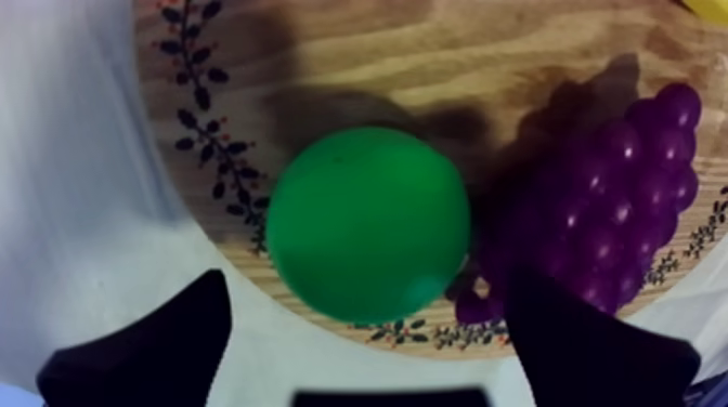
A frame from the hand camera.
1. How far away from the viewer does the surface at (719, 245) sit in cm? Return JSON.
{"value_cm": 20.4}
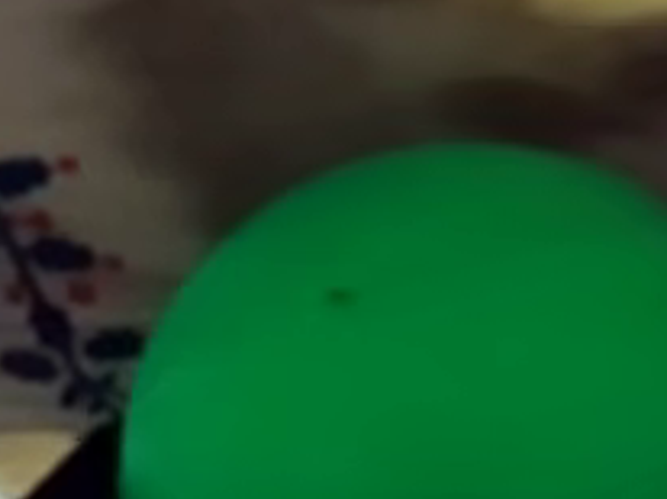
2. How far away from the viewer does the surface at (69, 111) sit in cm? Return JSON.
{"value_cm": 14.2}
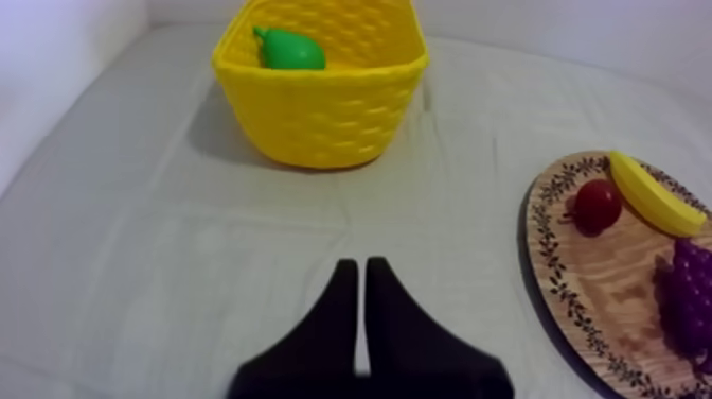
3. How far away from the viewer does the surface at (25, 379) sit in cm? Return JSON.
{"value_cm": 23.3}
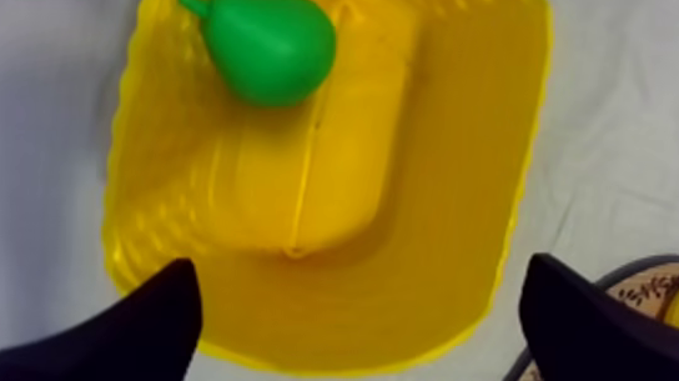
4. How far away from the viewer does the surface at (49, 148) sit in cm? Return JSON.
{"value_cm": 29.8}
